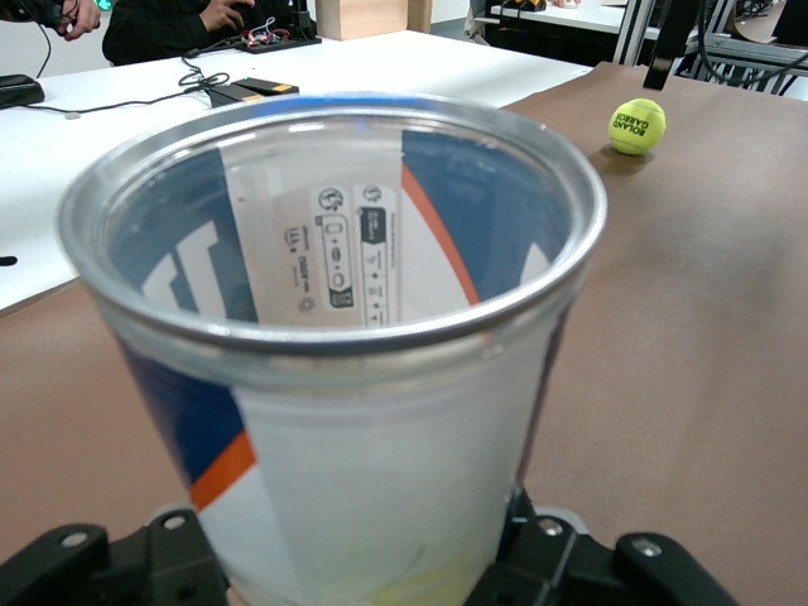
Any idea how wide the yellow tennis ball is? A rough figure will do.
roughly 67 mm
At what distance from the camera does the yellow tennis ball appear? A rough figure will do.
roughly 627 mm
